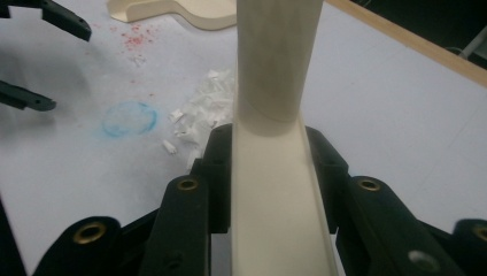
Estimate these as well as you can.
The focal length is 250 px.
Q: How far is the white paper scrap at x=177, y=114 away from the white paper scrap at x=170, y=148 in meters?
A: 0.041m
